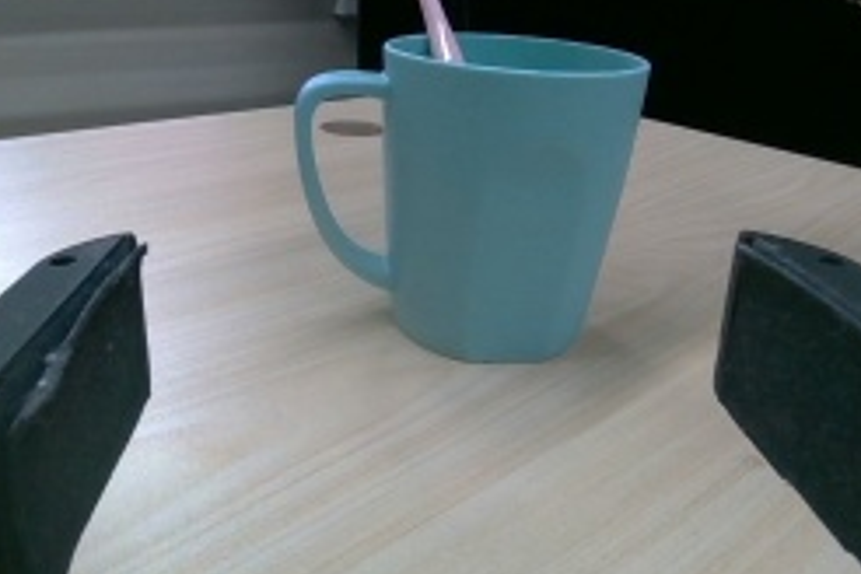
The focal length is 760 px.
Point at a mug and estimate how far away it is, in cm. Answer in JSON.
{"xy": [498, 197], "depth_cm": 23.3}
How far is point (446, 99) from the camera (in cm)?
22.5
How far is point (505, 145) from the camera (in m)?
0.225
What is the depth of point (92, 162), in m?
0.449
